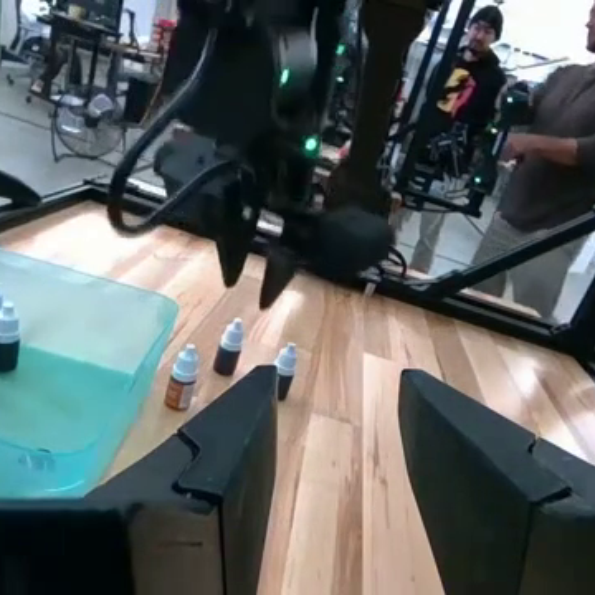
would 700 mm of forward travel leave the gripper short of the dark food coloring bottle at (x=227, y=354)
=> No.
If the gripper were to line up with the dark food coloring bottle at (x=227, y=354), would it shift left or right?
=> That's left.
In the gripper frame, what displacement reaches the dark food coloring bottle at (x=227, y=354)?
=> The gripper should go 70 mm to the left, 132 mm down and 298 mm forward.
